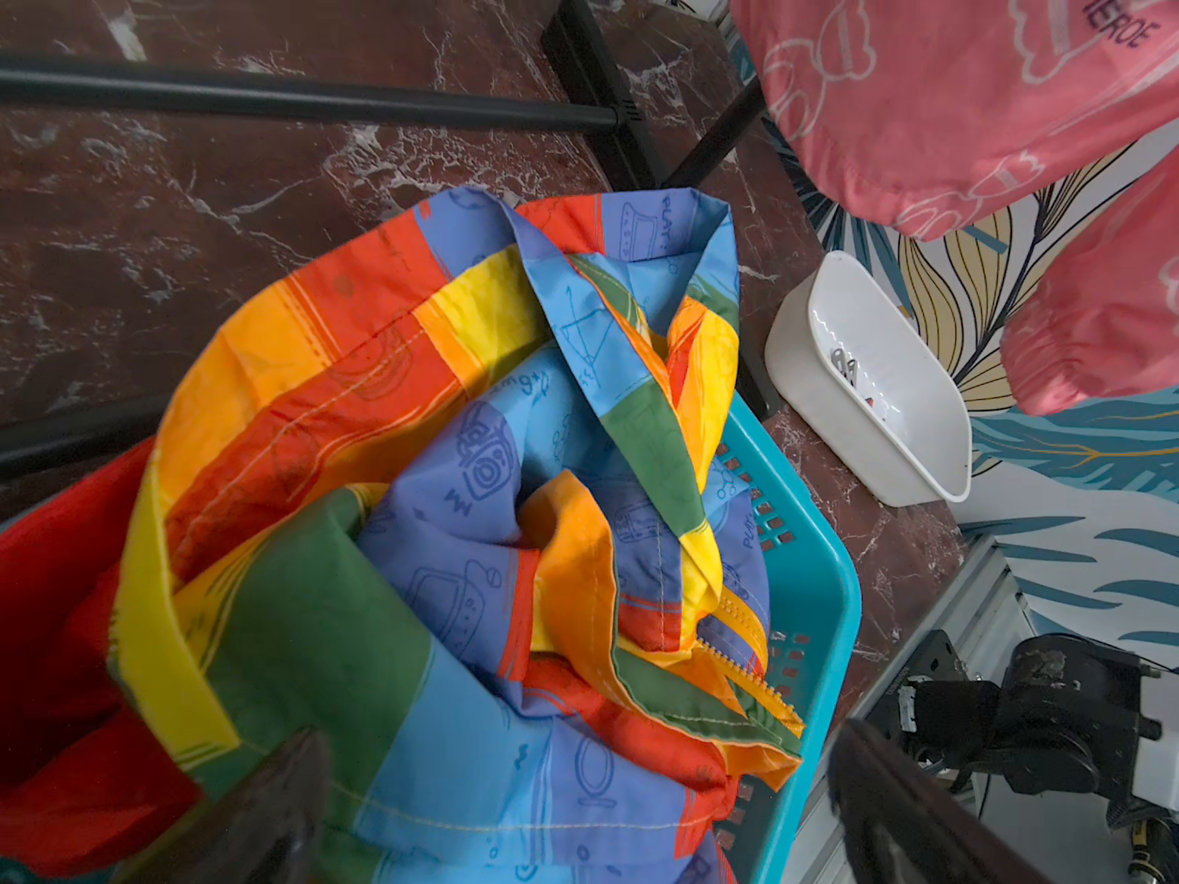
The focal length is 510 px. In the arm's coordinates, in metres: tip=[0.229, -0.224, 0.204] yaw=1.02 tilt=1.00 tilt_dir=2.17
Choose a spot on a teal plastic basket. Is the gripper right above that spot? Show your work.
Teal plastic basket: pixel (756, 832)
Spot straight below the gripper: (485, 727)
Offset right in the image ≈ 0.145 m
Offset up in the image ≈ -0.045 m
Image right, in the arm's axes = (cos(yaw), sin(yaw)) = (cos(1.02), sin(1.02)) = (0.523, 0.852)
Image up, in the arm's axes = (-sin(yaw), cos(yaw)) = (-0.852, 0.523)
Move = offset right × image right + offset up × image up = 0.145 × (0.523, 0.852) + (-0.045) × (-0.852, 0.523) = (0.114, 0.100) m
New position = tip + move = (0.229, -0.224) + (0.114, 0.100) = (0.343, -0.124) m
Distance to move = √(0.114² + 0.100²) = 0.152 m
Lined up (within 0.02 m)? 0.152 ≥ 0.02, so no
